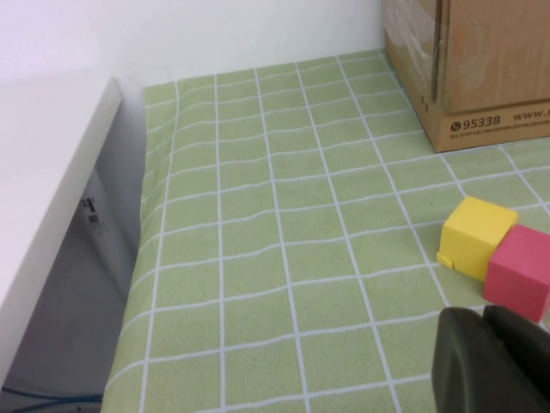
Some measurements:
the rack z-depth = No rack in this image.
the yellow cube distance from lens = 32.1 cm.
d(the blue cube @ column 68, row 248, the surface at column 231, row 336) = Not in view.
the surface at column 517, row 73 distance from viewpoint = 39.3 cm.
